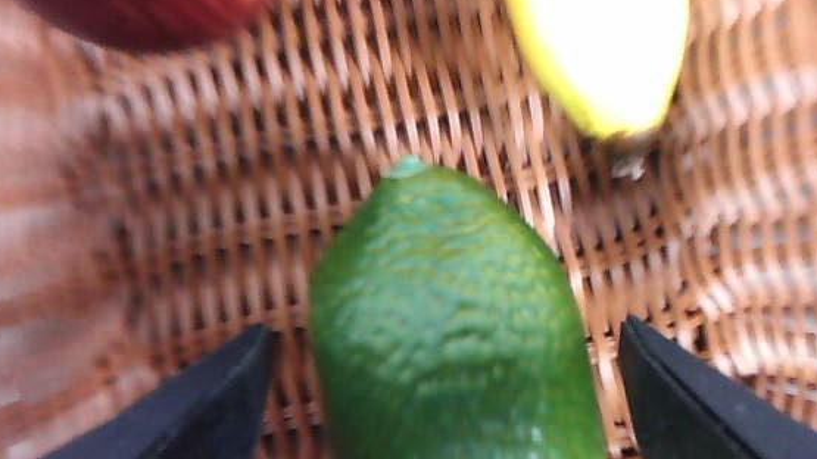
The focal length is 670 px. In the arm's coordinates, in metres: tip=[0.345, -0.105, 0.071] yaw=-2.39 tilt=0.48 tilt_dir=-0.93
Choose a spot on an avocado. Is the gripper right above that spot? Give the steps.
Avocado: at (452, 371)
Going straight down, the gripper lands at: (453, 339)
Error right in the image ≈ -0.001 m
Error up in the image ≈ -0.003 m
Image right, in the arm's axes = (cos(yaw), sin(yaw)) = (cos(-2.39), sin(-2.39)) = (-0.731, -0.683)
Image up, in the arm's axes = (-sin(yaw), cos(yaw)) = (0.683, -0.731)
Move = error right × image right + error up × image up = -0.001 × (-0.731, -0.683) + (-0.003) × (0.683, -0.731) = (-0.001, 0.003) m
New position = tip + move = (0.345, -0.105) + (-0.001, 0.003) = (0.344, -0.102) m
Distance to move = √((-0.001)² + 0.003²) = 0.003 m
Lined up (within 0.02 m)? 0.003 < 0.02, so yes
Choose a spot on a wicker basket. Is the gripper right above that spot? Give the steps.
Wicker basket: at (791, 194)
Going straight down, the gripper lands at: (453, 339)
Error right in the image ≈ 0.070 m
Error up in the image ≈ 0.026 m
Image right, in the arm's axes = (cos(yaw), sin(yaw)) = (cos(-2.39), sin(-2.39)) = (-0.731, -0.683)
Image up, in the arm's axes = (-sin(yaw), cos(yaw)) = (0.683, -0.731)
Move = error right × image right + error up × image up = 0.070 × (-0.731, -0.683) + 0.026 × (0.683, -0.731) = (-0.033, -0.067) m
New position = tip + move = (0.345, -0.105) + (-0.033, -0.067) = (0.312, -0.172) m
Distance to move = √((-0.033)² + (-0.067)²) = 0.075 m
Lined up (within 0.02 m)? 0.075 ≥ 0.02, so no
